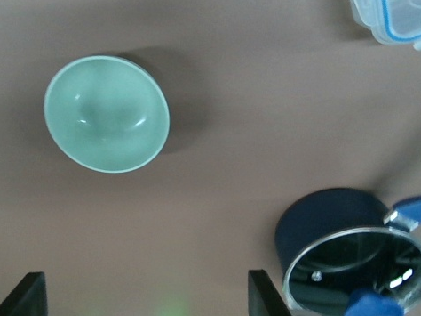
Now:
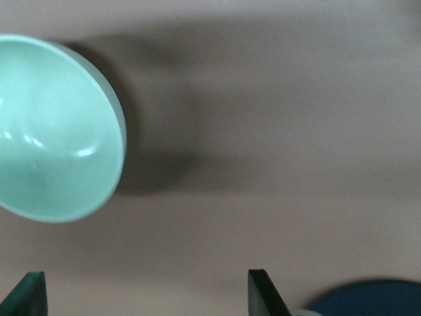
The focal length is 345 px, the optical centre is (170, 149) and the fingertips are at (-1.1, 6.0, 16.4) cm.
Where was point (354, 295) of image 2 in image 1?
[314, 201]
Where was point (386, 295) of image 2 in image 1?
[334, 198]
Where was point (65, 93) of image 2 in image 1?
[118, 86]
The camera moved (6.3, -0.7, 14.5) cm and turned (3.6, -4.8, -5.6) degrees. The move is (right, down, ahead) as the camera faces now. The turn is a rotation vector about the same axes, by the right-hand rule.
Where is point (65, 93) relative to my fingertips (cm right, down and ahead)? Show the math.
Match in image 1: (118, 86)
Lens distortion: small
Without the rotation = (118, 86) rotated by (-3.6, 4.8, 5.6) degrees = (153, 105)
Shift in x = 153 - 65 = 88 px
Pixels from centre = 153 - 170 = -17 px
Depth = (focal length · move right - pixels from centre · move ahead) / shift = (345 · 6.3 - (-17) · 14.5) / 88 = (2173.5 - (-246.5)) / 88 = 2420 / 88 = 27.5 cm
Right of the camera = (x - centre x) · depth / focal length = (65 - 170) · 27.5 / 345 = -8.4 cm
Down from the camera = (y - centre y) · depth / focal length = (93 - 149) · 27.5 / 345 = -4.5 cm
Offset = (right, down, depth) - fingertips = (-8.4, -4.5, 27.5) - (-1.1, 6.0, 16.4) = (-7.3, -10.5, 11.1) cm
Would the fingertips close on that exact spot? no
